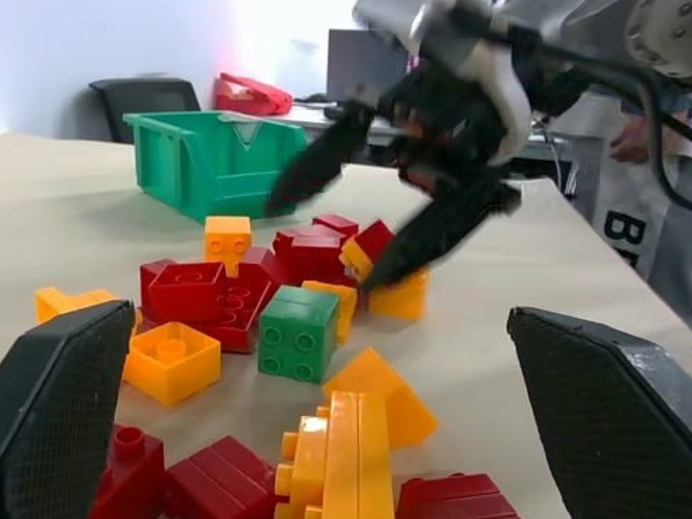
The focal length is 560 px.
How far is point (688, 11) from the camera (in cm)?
24.2
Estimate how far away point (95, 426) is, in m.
0.082
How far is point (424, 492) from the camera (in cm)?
17.8
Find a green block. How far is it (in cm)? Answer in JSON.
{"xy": [298, 327], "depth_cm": 25.4}
